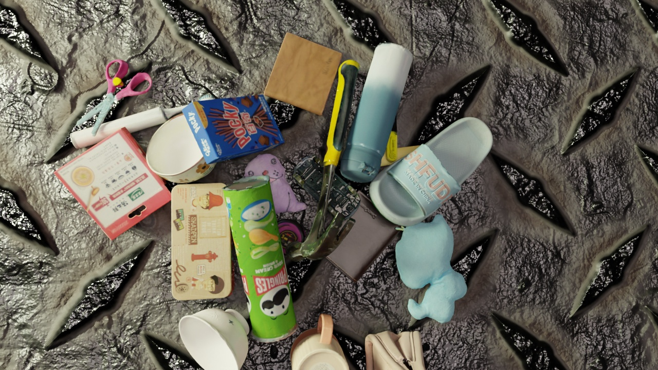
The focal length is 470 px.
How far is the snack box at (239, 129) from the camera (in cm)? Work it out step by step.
Edges: (193, 135), (272, 115)
True size ≈ 12.0 cm
Size in the image = √((272 - 193)² + (135 - 115)²) = 81 px
Depth = focal length × true size / size in the image = 470 × 12.0 / 81 = 69.6 cm
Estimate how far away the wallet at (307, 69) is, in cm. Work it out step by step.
Edges: (315, 42), (292, 105)
True size ≈ 10.8 cm
Size in the image = √((315 - 292)² + (105 - 42)²) = 67 px
Depth = focal length × true size / size in the image = 470 × 10.8 / 67 = 75.8 cm
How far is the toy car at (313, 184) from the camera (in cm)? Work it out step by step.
Edges: (298, 162), (355, 211)
True size ≈ 12.0 cm
Size in the image = √((355 - 298)² + (211 - 162)²) = 75 px
Depth = focal length × true size / size in the image = 470 × 12.0 / 75 = 75.2 cm
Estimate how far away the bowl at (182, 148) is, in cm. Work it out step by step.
Edges: (161, 124), (196, 180)
True size ≈ 9.9 cm
Size in the image = √((196 - 161)² + (180 - 124)²) = 66 px
Depth = focal length × true size / size in the image = 470 × 9.9 / 66 = 70.5 cm
